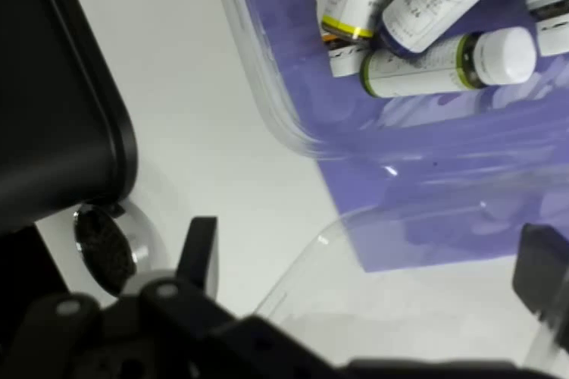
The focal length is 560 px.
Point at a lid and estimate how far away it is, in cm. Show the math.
Location: (503, 48)
Endpoints: (502, 29), (508, 84)
Apparent span = sqrt((508 - 502)^2 + (84 - 29)^2) = 55 px
True span: about 2.2 cm
Depth = focal length * true span / apparent span = 560 * 2.2 / 55 = 22.4 cm
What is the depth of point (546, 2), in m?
0.211
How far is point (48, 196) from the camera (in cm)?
45.3
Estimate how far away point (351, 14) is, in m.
0.245
